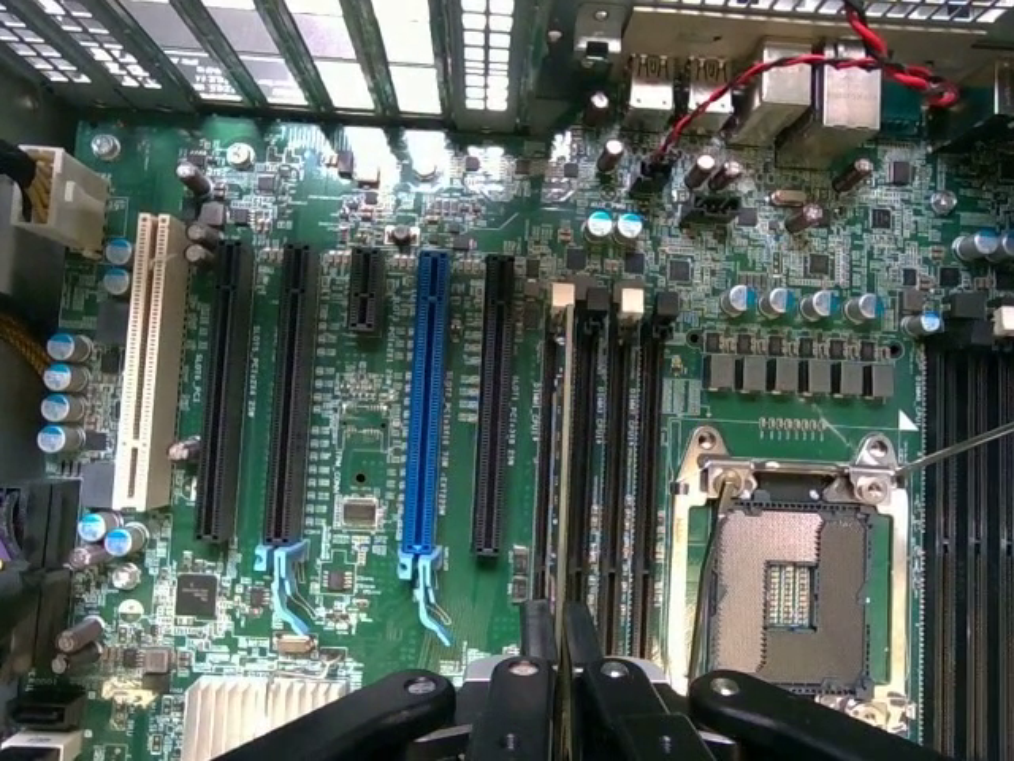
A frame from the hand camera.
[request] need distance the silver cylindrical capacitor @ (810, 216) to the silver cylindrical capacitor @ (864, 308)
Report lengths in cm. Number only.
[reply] 3.4
